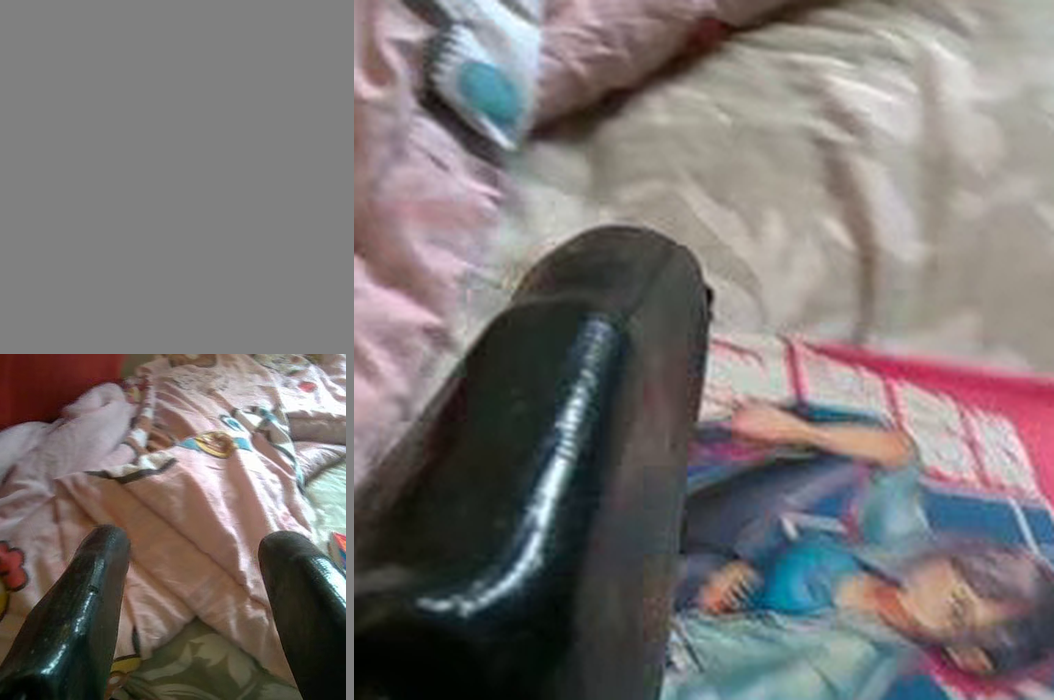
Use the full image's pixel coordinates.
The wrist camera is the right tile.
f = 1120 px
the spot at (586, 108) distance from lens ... 52cm.
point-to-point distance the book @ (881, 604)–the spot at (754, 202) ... 20cm.
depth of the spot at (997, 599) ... 31cm.
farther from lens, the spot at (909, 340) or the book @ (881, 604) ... The spot at (909, 340).
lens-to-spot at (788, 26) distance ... 54cm.
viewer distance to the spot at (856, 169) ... 47cm.
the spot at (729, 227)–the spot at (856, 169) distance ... 6cm.
